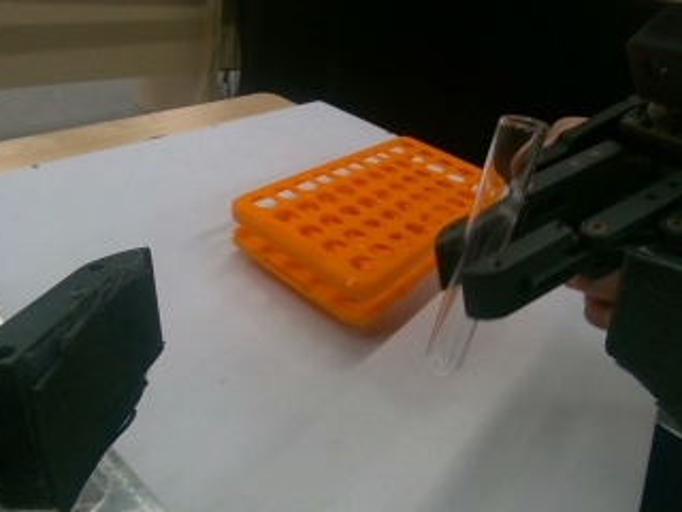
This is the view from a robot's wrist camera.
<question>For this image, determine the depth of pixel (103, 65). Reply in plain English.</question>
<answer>Seen from the camera, pixel (103, 65) lies at a depth of 152.3cm.</answer>
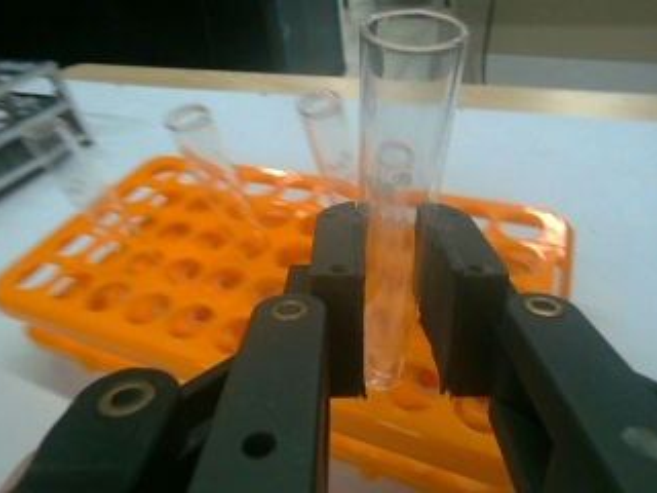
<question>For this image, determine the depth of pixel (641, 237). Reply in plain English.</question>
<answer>Seen from the camera, pixel (641, 237) lies at a depth of 24.1cm.</answer>
